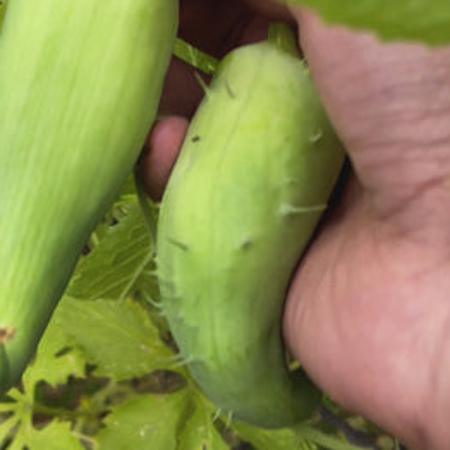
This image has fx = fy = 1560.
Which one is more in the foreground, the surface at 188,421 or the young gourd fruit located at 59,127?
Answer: The young gourd fruit located at 59,127.
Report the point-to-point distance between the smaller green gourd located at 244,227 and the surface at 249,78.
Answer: 3.6 cm.
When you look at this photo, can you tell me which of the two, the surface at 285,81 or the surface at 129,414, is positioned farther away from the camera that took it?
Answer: The surface at 129,414.
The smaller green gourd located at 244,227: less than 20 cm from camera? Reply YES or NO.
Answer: NO.
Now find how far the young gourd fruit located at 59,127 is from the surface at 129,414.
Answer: 17.0 cm.
